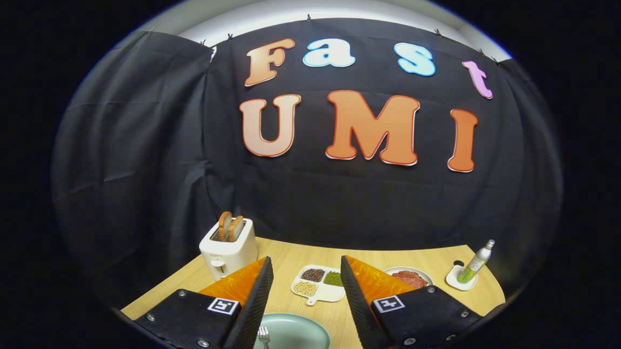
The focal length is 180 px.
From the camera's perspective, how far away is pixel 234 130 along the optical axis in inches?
31.95

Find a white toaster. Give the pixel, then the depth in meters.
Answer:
[228,246], 0.402 meters

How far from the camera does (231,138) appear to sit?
0.840 m

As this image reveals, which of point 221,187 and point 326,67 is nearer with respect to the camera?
point 326,67

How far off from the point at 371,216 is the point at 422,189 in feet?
0.842

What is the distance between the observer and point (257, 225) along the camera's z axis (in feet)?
2.949

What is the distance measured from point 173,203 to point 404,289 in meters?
1.015

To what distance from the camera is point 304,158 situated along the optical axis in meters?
0.737

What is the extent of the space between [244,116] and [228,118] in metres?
0.115

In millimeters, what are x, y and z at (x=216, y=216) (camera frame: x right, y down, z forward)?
(-558, 281, 921)

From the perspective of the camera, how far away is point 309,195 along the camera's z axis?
2.519ft

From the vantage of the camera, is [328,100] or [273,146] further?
[273,146]

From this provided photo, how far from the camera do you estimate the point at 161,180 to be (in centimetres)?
64.7

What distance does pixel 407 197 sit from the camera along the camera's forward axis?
2.127ft

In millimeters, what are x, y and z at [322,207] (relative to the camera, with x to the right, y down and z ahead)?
(51, 164, 763)

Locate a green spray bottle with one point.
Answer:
[474,264]

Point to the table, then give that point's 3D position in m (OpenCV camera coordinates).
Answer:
(291,254), at (-0.074, 0.369, 0.642)

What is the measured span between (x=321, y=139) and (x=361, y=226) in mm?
462

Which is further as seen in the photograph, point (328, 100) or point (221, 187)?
point (221, 187)

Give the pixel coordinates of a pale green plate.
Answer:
(297, 338)

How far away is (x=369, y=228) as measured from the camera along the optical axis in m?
0.719

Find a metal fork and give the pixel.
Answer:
[265, 342]
